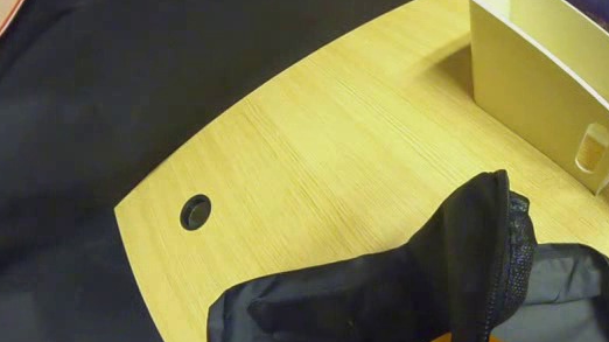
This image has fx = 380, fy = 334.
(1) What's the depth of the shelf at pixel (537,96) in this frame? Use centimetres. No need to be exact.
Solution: 33 cm
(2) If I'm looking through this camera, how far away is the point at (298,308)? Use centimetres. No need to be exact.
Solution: 34 cm
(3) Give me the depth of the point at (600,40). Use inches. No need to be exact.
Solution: 11 in
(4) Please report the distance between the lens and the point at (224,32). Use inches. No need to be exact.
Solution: 19 in
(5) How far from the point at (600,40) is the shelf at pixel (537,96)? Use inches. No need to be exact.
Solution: 4 in
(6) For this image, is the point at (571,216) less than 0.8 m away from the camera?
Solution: Yes
